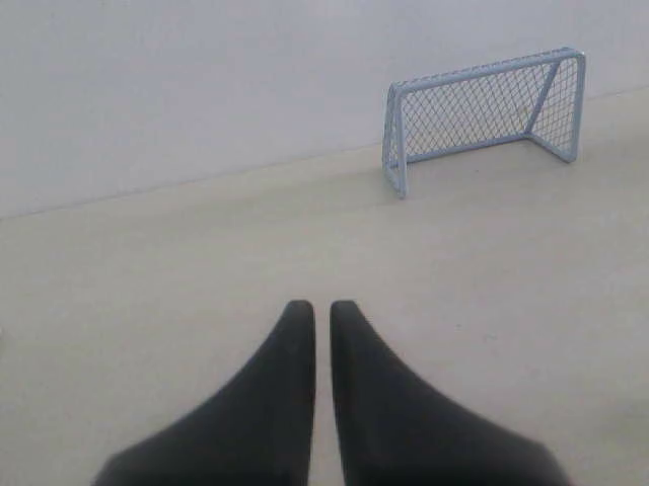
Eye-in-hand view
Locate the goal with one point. (x=485, y=113)
